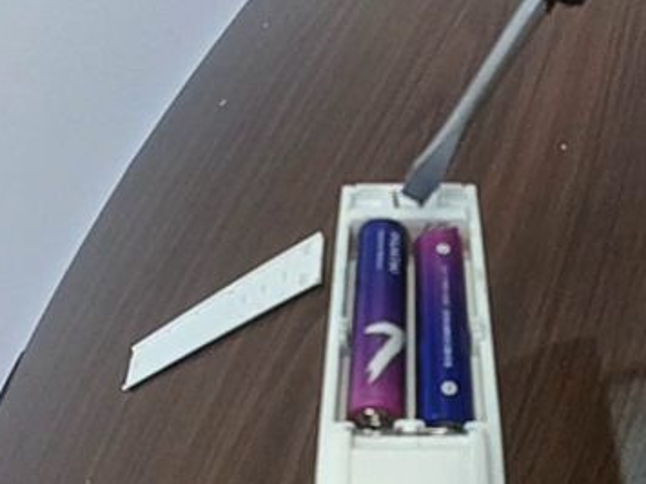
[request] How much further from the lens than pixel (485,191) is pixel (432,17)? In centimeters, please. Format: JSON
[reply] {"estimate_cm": 11.6}
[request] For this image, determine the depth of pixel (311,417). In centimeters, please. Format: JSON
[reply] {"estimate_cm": 21.2}
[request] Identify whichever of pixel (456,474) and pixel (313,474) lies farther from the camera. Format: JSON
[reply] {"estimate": "pixel (313,474)"}
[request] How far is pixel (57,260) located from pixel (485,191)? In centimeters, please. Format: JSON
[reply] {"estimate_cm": 50.5}
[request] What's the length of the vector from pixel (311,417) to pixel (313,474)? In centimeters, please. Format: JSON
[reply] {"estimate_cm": 2.3}
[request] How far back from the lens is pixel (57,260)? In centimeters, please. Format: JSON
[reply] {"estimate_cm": 59.3}
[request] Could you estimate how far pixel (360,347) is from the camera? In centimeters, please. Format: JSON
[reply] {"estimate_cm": 10.3}
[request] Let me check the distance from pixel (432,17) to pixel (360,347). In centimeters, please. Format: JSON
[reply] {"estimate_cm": 27.7}
